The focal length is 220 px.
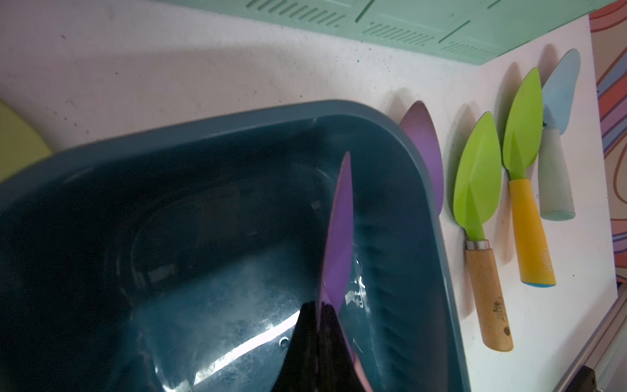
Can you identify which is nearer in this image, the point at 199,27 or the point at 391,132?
the point at 391,132

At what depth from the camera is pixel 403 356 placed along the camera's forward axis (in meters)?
0.159

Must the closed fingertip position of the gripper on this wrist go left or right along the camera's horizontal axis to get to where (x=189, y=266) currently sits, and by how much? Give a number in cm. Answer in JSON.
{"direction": "left", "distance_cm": 7.0}

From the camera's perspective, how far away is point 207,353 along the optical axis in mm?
129

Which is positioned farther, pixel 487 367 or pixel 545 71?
pixel 545 71

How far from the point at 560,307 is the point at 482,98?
30.2 centimetres

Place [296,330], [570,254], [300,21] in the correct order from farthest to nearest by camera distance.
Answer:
[570,254]
[300,21]
[296,330]

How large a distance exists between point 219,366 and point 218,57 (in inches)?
6.72

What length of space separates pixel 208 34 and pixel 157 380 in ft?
0.593

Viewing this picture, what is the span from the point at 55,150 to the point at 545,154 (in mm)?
421

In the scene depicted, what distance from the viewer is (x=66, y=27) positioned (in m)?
0.101

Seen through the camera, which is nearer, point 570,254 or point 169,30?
point 169,30

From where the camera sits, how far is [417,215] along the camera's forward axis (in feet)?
0.384

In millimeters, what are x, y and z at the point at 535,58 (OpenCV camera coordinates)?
(266, -152, 263)

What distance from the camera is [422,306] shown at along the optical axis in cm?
13.6

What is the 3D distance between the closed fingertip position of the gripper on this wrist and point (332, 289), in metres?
0.016

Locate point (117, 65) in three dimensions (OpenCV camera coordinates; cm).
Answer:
(-9.7, -5.9, 10.8)

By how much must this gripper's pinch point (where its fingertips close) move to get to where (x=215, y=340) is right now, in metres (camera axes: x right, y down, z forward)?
(-0.059, 0.032, 0.035)

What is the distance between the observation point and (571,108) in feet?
0.944

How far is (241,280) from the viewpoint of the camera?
135 mm

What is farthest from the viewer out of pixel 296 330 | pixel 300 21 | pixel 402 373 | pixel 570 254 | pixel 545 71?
pixel 570 254

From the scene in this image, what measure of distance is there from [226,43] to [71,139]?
3.51 inches

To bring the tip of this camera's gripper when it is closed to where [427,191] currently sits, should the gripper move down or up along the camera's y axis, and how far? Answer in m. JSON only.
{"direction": "up", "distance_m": 0.051}

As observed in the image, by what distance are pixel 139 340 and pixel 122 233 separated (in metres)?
0.054

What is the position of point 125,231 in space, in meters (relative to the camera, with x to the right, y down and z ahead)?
(-0.094, 0.018, 0.108)

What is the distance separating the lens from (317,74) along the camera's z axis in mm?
149

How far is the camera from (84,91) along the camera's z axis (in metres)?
0.104
